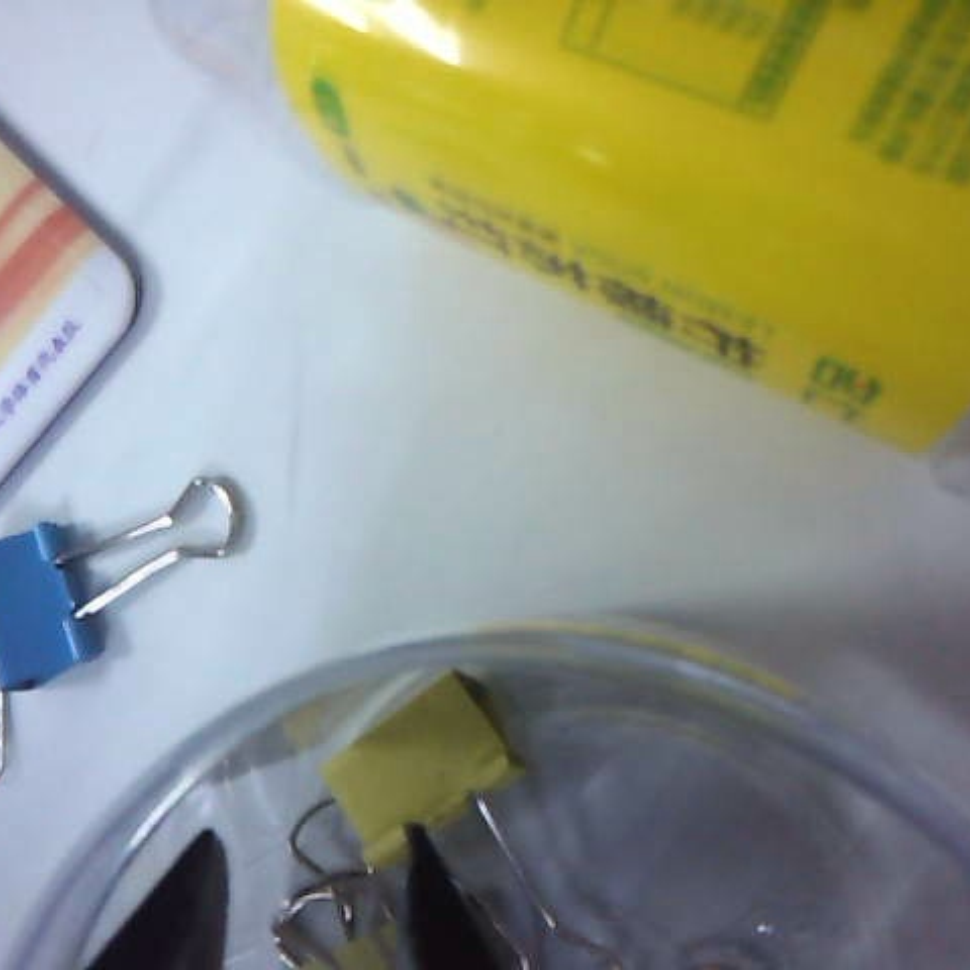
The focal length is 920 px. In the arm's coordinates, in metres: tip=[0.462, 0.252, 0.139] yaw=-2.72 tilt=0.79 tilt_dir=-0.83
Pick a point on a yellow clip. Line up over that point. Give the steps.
Yellow clip: at (417, 764)
Where the gripper would land: (418, 796)
Error right in the image: about -0.001 m
Error up in the image: about 0.004 m
Image right, in the arm's axes = (cos(yaw), sin(yaw)) = (cos(-2.72), sin(-2.72)) = (-0.912, -0.409)
Image up, in the arm's axes = (-sin(yaw), cos(yaw)) = (0.409, -0.912)
Move = error right * image right + error up * image up = -0.001 * (-0.912, -0.409) + 0.004 * (0.409, -0.912) = (0.003, -0.003) m
Target = tip + move = (0.462, 0.252) + (0.003, -0.003) = (0.465, 0.249) m
Distance to move = sqrt(0.003^2 + (-0.003)^2) = 0.004 m
Lined up to begin with (within 0.02 m)? 0.004 < 0.02, so yes
